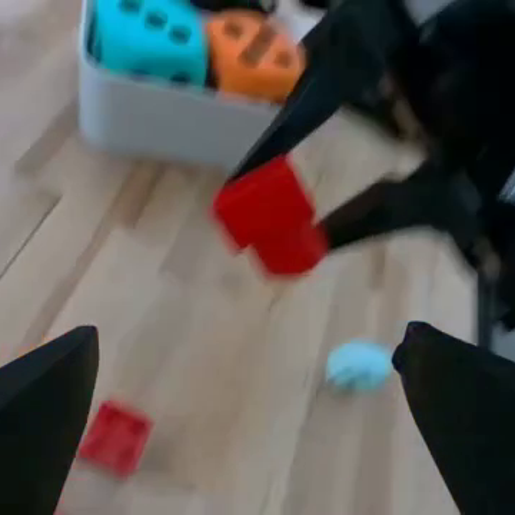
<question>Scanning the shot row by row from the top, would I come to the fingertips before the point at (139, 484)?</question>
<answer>yes</answer>
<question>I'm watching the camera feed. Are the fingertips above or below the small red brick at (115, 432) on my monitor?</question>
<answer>above</answer>
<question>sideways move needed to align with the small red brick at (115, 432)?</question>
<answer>left by 6.0 centimeters</answer>
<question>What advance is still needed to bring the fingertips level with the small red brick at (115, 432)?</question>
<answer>approximately 11.1 centimeters</answer>
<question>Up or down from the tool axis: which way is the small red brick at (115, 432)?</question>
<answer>down</answer>
